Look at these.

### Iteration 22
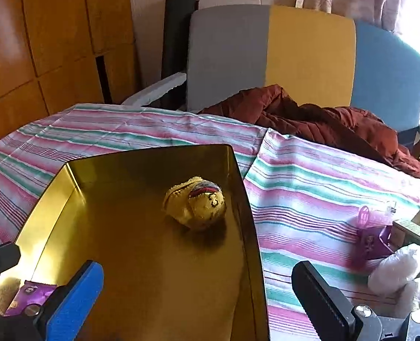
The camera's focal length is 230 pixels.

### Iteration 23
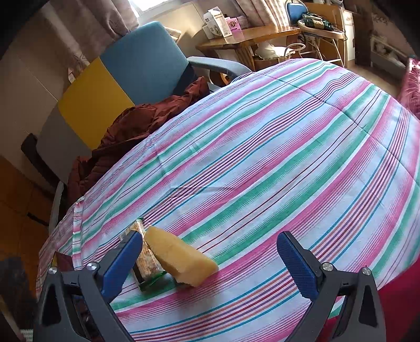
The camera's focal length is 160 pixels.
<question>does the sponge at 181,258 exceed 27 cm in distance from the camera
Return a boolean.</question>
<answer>False</answer>
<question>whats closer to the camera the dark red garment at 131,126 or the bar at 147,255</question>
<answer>The bar</answer>
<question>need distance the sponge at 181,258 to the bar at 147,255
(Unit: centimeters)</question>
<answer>~9.5 cm</answer>
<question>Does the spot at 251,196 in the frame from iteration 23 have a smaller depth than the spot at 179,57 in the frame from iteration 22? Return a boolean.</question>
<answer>True</answer>
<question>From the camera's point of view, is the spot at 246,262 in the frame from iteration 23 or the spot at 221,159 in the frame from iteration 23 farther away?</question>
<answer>The spot at 221,159 in the frame from iteration 23</answer>
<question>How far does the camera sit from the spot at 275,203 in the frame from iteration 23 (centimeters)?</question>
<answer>~17.6 cm</answer>
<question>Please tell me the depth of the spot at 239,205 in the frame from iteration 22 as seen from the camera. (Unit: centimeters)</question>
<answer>~26.7 cm</answer>
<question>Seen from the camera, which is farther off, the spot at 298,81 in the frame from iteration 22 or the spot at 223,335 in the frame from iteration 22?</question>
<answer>The spot at 298,81 in the frame from iteration 22</answer>
